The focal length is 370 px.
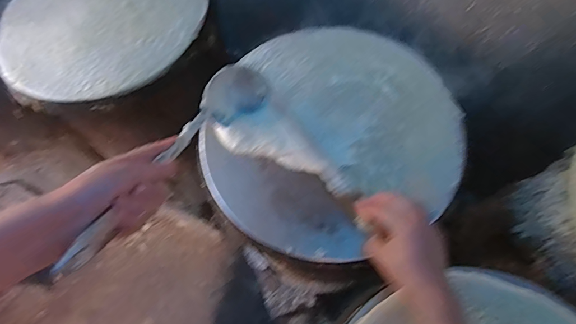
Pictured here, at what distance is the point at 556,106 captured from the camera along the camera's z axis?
33.00 inches

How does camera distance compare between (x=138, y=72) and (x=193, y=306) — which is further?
(x=193, y=306)

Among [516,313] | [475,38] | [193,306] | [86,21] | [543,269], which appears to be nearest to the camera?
[516,313]

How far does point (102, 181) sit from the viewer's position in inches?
13.13

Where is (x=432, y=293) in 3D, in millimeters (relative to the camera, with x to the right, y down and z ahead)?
(144, 131, 367)

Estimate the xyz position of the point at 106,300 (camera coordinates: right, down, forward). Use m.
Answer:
(-0.621, 0.474, 1.253)

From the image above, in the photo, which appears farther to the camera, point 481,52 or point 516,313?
point 481,52

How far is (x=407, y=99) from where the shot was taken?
0.545 metres

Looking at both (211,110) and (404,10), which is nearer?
(211,110)

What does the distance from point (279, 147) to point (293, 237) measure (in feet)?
0.404

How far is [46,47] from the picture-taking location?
61.8 cm

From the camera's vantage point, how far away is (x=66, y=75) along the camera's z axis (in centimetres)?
58.7

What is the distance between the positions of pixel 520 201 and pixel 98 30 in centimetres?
74.3

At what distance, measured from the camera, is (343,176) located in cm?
48.5

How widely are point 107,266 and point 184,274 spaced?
27.9 centimetres

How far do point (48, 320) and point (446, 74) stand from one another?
4.708 feet

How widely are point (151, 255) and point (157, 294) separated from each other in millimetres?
137

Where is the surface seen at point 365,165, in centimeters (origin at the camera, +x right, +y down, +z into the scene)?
(10.6, 0.4, 50.3)

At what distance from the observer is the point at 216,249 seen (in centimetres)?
127.1

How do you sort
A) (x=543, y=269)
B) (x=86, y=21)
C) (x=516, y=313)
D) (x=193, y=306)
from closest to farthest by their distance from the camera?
(x=516, y=313) → (x=543, y=269) → (x=86, y=21) → (x=193, y=306)

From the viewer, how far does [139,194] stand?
13.95 inches

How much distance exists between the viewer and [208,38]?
2.086ft

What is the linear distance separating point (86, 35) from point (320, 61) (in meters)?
0.397
